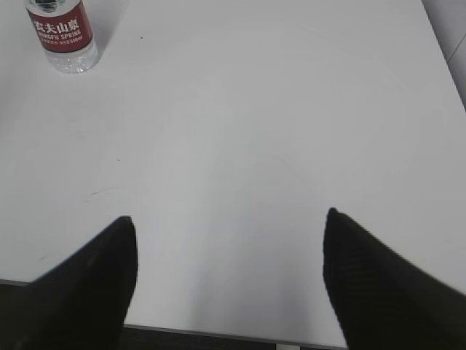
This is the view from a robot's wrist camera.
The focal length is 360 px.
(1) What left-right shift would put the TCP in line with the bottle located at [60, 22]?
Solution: 7.3 in to the left
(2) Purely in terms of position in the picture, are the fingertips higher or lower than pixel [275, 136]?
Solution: Lower
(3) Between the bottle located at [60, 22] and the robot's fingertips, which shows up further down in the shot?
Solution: The robot's fingertips
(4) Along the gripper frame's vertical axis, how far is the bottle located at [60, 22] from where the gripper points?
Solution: 1.9 in up
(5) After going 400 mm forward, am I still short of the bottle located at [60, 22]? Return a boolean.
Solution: False
